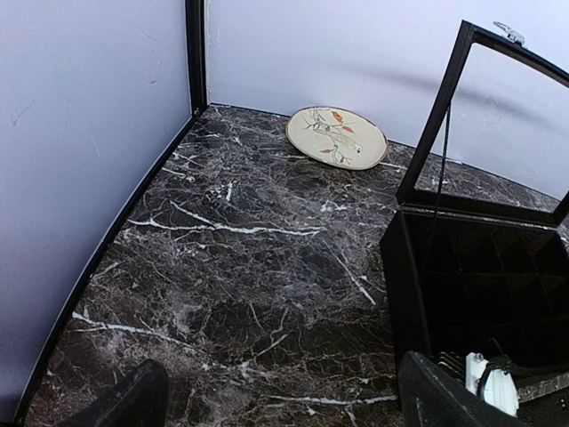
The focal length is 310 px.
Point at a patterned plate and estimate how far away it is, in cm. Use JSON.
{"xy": [336, 137], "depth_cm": 58.1}
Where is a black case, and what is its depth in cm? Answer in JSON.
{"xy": [492, 279], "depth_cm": 34.5}
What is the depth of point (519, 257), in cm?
38.5
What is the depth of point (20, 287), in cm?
26.8
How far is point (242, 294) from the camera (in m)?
0.36
